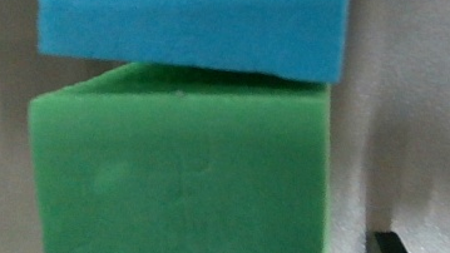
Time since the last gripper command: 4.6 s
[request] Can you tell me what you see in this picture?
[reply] A close view of a green block with a blue block partly above it, on a plain greyish surface, with a small dark object at the bottom edge.
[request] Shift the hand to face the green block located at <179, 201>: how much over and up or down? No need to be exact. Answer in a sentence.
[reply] The planar move that aligns the end effector with the green block located at <179, 201> is 6 mm to the left and 41 mm up.
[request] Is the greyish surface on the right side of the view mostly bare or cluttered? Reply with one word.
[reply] Bare
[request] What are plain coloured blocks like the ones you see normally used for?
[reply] Stacking and building
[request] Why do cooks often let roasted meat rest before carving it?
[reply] Resting helps the meat keep more of its juices when it is cut.
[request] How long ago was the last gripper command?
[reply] 4.6 seconds ago
